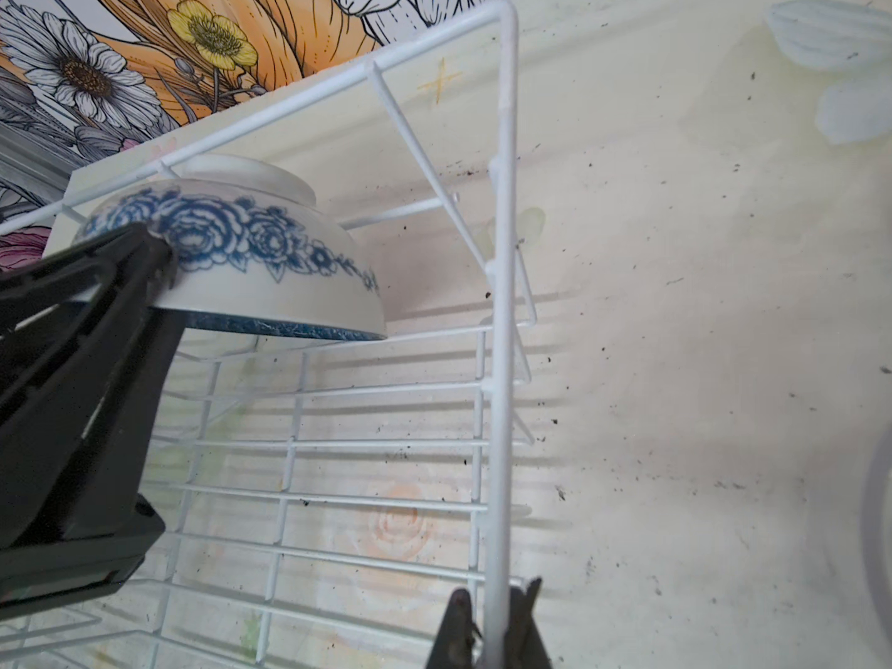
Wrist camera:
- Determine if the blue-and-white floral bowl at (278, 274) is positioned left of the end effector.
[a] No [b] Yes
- b
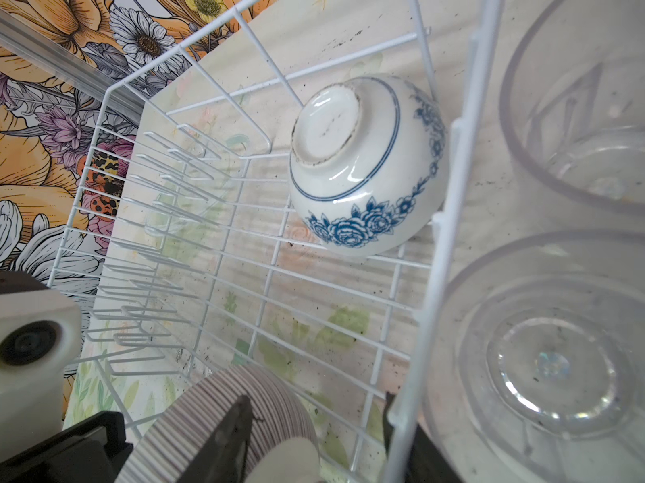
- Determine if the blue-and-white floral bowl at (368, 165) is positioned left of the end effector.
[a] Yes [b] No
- b
